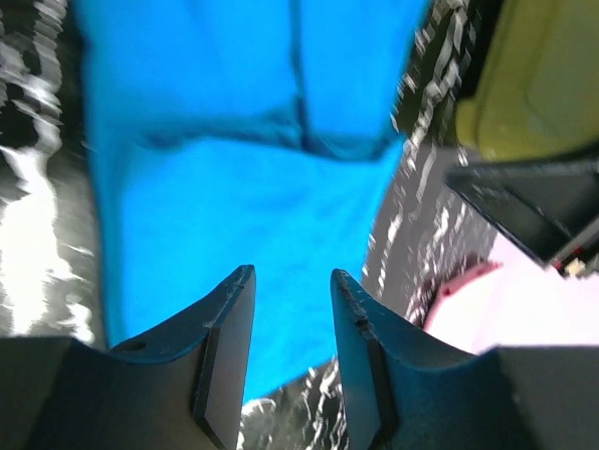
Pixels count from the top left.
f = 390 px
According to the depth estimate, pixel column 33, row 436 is 3.1 cm from the camera.
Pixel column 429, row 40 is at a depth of 33.0 cm.
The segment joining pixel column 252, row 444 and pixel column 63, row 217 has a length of 29.1 cm.
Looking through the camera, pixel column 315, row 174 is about 25.6 cm away.
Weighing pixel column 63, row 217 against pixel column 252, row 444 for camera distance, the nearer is pixel column 63, row 217.
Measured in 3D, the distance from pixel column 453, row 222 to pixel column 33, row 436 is 54.8 cm.
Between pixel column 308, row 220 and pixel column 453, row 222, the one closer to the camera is pixel column 308, row 220.
